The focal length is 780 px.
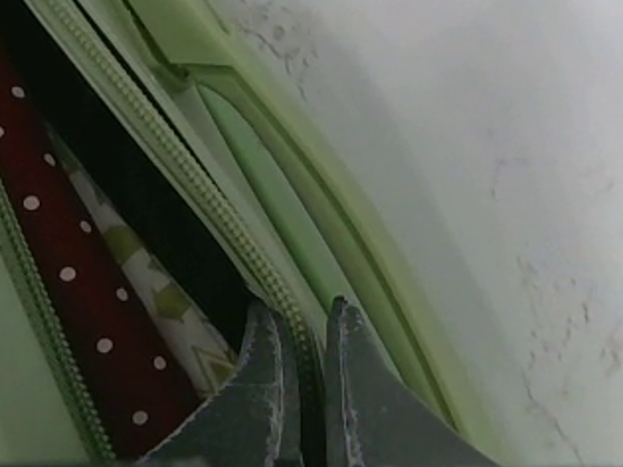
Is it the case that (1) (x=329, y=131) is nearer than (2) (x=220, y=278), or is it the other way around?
(2) (x=220, y=278)

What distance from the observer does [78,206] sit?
0.474ft

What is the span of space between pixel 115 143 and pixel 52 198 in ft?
0.054

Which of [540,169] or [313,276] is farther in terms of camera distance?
[540,169]

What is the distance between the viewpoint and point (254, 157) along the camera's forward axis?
150mm

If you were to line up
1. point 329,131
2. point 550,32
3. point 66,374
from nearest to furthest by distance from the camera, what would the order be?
point 66,374, point 550,32, point 329,131

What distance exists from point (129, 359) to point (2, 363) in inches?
0.85

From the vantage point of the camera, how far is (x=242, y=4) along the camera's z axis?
0.857 ft

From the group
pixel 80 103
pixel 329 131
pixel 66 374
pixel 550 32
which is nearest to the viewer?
pixel 66 374

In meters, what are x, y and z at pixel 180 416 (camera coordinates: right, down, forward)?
(-0.023, 0.032, 0.139)

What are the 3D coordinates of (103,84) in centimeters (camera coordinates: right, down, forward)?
(-3.6, -2.6, 13.3)

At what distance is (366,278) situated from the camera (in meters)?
0.156

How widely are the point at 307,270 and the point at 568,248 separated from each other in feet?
0.360

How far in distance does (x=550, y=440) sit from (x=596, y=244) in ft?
0.199

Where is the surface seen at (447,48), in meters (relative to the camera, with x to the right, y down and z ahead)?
(0.041, -0.056, 0.231)

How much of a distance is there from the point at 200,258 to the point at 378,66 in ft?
0.395

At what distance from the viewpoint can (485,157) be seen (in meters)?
0.230

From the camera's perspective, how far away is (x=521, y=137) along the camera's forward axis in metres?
0.225

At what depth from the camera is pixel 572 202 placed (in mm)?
220

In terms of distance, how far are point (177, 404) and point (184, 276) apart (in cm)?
2.4

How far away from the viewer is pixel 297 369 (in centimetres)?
11.4

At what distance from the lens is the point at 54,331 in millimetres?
133

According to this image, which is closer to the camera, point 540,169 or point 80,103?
point 80,103
